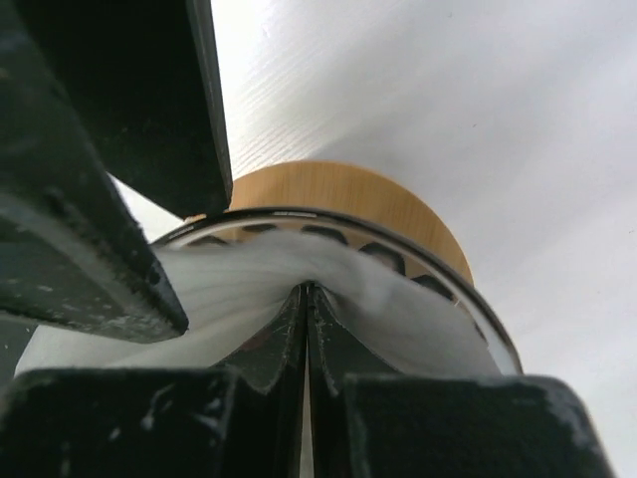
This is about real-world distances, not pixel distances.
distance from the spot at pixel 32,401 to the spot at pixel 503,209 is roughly 0.244 m
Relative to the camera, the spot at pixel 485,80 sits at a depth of 0.215 m.
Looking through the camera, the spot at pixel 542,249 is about 0.236 m away.
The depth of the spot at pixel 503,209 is 0.232 m.
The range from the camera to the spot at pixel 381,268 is 0.136 m.
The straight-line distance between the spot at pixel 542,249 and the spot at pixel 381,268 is 0.153 m.
